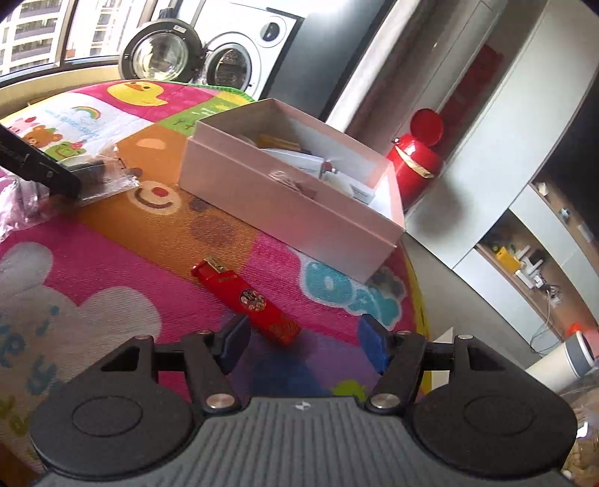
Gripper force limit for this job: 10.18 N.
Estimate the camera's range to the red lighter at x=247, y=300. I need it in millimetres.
177
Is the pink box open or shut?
The pink box is open at the top, with items visible inside.
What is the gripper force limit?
The gripper force limit is 10.18 N.
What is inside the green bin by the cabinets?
The bin by the cabinets is red, not green, and its contents can't be seen.
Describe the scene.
A robot gripper faces a surface covered by a brightly coloured cartoon mat, with a small red item and a pink box on it. A dark gripper-like tip and a clear plastic bag are at the left. Behind are a white front-loading washing machine, a red bin and white cabinets with shelves.
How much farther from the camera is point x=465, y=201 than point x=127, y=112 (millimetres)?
1130
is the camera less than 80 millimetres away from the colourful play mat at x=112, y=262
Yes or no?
No
